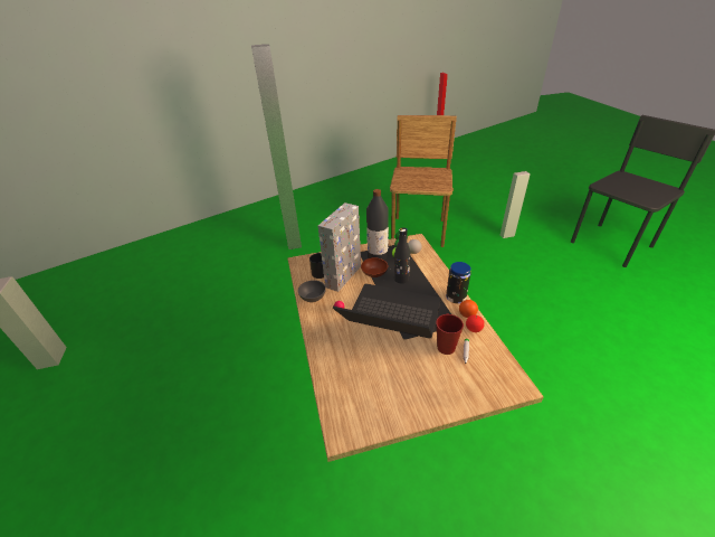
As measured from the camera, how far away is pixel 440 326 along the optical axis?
48.19 inches

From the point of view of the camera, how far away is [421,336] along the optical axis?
128.1 cm

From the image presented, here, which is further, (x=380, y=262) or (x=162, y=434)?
(x=162, y=434)

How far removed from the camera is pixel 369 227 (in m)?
1.540

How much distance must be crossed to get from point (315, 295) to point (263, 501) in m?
0.871

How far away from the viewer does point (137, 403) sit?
1.933 meters

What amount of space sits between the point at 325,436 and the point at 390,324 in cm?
38.3

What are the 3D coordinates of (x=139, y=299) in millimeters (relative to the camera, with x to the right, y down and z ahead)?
(-1473, 207, 2572)

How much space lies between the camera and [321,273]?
1.543m

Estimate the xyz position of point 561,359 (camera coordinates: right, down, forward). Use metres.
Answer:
(1.090, 0.487, 2.038)

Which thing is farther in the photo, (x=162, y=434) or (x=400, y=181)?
(x=400, y=181)

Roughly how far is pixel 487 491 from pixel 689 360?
1.366 metres

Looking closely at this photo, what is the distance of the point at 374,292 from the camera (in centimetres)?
145.6

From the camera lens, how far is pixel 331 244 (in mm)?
1355

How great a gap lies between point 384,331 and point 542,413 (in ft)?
3.376

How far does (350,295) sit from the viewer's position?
1.467m

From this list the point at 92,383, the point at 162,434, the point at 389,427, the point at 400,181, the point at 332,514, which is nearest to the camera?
the point at 389,427

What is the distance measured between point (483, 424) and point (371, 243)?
997 mm

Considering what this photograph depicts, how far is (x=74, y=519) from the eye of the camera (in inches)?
59.91

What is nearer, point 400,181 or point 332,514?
point 332,514

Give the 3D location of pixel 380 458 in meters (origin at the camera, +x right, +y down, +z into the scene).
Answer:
(0.100, 0.827, 1.665)

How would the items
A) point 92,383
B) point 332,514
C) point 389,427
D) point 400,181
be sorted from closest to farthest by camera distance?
point 389,427, point 332,514, point 92,383, point 400,181

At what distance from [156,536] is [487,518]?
1.272 m
